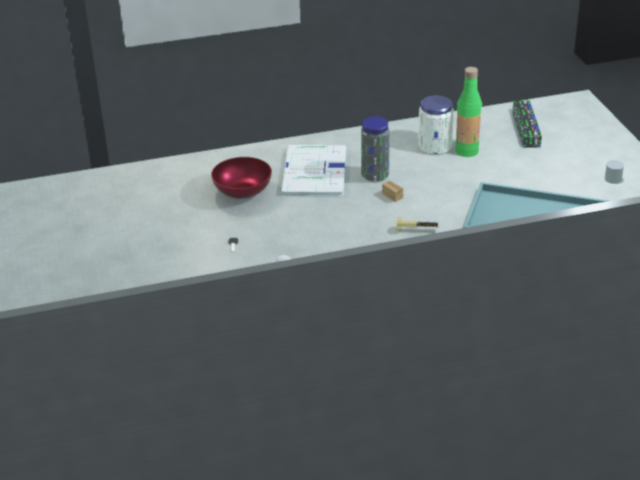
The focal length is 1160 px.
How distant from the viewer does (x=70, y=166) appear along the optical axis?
4603mm

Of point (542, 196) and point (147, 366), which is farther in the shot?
point (542, 196)

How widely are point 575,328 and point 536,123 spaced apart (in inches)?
33.00

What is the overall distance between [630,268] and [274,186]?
3.113ft

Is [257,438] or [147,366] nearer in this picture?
[147,366]

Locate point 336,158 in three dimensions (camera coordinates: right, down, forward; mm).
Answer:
(42, -205, 2929)

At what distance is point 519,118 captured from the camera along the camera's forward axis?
3025 millimetres

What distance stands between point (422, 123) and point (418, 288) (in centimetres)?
86.6

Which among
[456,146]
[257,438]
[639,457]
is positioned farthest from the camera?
[456,146]

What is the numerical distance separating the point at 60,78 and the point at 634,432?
11.322 feet

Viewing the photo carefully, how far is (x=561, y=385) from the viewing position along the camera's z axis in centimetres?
239.8

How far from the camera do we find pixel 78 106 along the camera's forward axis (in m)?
5.00

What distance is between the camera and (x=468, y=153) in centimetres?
293.5

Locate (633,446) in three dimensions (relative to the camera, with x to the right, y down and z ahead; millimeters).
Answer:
(694, 457, 2572)

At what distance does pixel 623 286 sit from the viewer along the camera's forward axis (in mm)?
2284

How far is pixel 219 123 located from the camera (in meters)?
4.85

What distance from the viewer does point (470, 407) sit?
93.03 inches

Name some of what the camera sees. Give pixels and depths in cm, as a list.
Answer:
- bolt (414, 224): 267.3 cm
- bottle (468, 117): 287.6 cm
